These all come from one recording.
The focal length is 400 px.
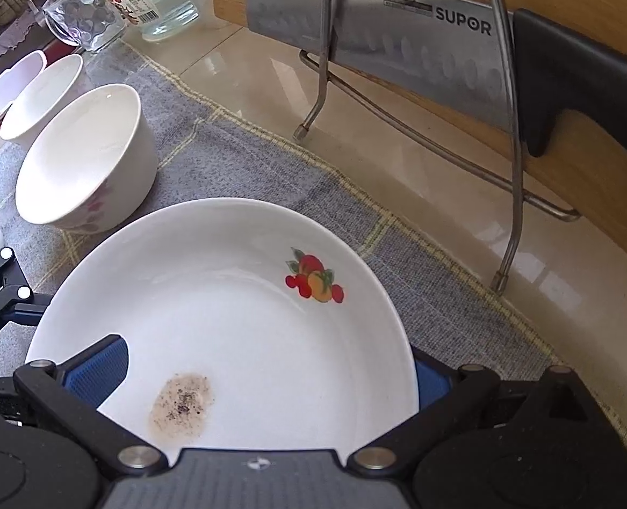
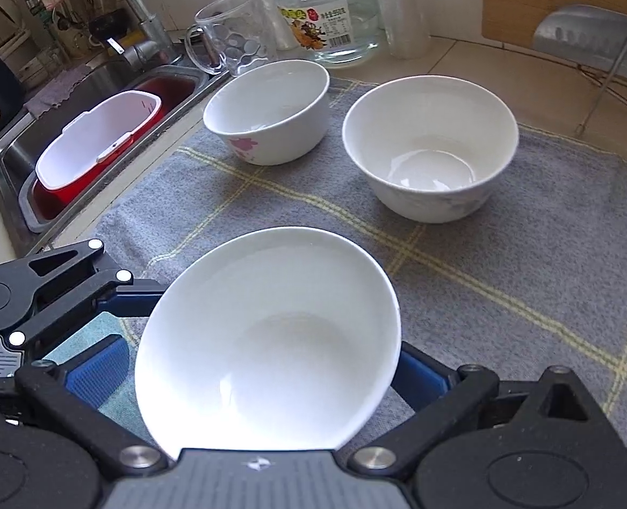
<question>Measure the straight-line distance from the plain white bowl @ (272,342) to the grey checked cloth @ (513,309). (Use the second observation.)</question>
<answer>13.4 centimetres</answer>
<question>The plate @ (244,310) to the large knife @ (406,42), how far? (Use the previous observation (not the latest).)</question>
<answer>12.3 centimetres</answer>
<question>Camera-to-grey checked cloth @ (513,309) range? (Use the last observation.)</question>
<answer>20.1 centimetres</answer>
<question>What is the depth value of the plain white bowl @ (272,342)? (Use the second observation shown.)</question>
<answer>16.2 centimetres</answer>
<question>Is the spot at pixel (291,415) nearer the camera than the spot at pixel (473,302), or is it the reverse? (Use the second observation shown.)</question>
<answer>the spot at pixel (291,415)</answer>
